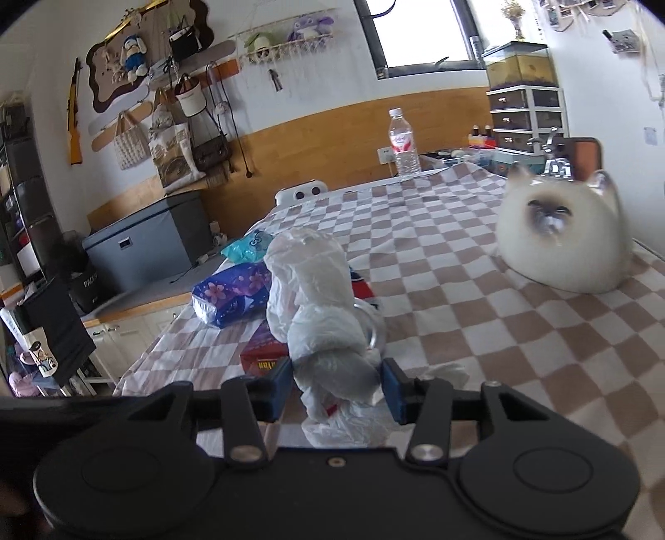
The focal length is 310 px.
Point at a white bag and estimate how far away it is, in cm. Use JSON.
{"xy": [130, 143], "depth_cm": 138.2}
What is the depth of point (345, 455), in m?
0.06
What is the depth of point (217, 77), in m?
1.27
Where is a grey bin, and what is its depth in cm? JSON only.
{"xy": [158, 242], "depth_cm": 133.5}
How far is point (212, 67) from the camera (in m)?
1.24
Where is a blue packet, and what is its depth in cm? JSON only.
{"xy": [236, 291], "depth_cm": 34.8}
